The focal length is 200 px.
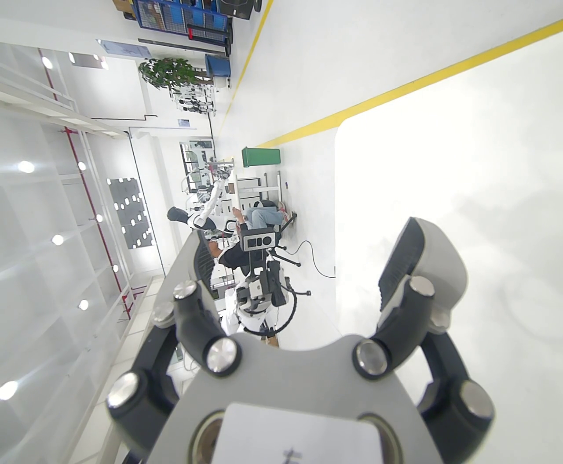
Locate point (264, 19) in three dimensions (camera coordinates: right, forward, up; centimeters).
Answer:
(-43.4, 248.0, 249.7)

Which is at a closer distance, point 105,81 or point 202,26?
point 202,26

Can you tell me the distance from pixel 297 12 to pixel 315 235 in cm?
207.2

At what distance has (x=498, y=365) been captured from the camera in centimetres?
24.5

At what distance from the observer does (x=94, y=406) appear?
4405 millimetres

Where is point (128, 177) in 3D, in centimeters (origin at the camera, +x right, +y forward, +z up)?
(-514.7, 594.2, 120.6)

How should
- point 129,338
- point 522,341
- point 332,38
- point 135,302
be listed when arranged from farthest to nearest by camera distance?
point 135,302, point 129,338, point 332,38, point 522,341

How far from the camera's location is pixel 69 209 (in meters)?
4.790

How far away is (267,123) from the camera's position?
113.07 inches

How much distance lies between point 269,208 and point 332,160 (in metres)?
1.131

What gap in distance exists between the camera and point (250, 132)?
370.7 centimetres

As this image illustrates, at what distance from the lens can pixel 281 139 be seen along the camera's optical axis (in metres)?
2.495

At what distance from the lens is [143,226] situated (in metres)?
6.304

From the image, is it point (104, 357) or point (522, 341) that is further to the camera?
point (104, 357)

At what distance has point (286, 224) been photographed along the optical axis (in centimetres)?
241.1

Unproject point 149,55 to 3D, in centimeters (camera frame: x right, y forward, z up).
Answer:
(-310.5, 409.6, 337.4)

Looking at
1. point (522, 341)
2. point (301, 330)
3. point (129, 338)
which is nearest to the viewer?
point (522, 341)

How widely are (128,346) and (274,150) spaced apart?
703.7 centimetres

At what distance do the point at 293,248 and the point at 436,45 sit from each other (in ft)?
7.360

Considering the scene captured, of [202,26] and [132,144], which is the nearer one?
[202,26]

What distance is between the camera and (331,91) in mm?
1491

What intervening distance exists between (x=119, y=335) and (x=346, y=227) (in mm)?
8132

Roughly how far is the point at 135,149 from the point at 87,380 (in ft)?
19.467
